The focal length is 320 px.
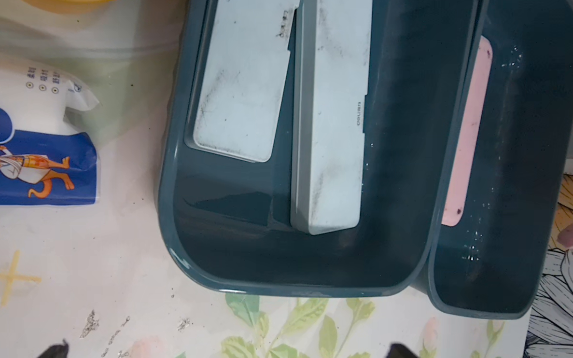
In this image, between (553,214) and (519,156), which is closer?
(553,214)

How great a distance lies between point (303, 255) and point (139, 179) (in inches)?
5.96

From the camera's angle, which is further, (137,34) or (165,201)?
(137,34)

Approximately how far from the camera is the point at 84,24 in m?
0.184

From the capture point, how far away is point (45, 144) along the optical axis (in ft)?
0.511

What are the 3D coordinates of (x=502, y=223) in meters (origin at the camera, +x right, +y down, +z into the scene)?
(0.283, 0.056, 0.496)

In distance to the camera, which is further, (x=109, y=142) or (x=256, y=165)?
(x=256, y=165)

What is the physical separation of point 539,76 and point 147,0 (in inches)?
20.41

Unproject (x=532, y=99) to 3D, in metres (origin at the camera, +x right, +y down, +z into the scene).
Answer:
(0.322, -0.100, 0.503)

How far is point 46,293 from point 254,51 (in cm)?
20.4

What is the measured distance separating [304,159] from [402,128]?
0.114 metres

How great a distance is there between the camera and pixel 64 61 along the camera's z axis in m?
0.179

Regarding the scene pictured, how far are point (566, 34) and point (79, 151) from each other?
56.4 centimetres

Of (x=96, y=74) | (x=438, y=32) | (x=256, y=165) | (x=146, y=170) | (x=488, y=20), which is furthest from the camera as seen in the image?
(x=488, y=20)

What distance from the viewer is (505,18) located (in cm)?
45.6

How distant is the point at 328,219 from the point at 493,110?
13.42 inches

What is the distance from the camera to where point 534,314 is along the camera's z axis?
27.92 inches

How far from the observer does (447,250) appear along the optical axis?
0.465m

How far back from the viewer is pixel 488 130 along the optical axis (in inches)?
19.57

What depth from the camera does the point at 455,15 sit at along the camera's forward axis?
1.060 ft

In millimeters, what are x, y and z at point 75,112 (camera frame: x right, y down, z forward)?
(-119, -35, 165)

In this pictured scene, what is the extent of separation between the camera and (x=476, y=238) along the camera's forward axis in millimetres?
502

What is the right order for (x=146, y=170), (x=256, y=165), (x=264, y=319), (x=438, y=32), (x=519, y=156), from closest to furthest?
(x=146, y=170) < (x=256, y=165) < (x=264, y=319) < (x=438, y=32) < (x=519, y=156)
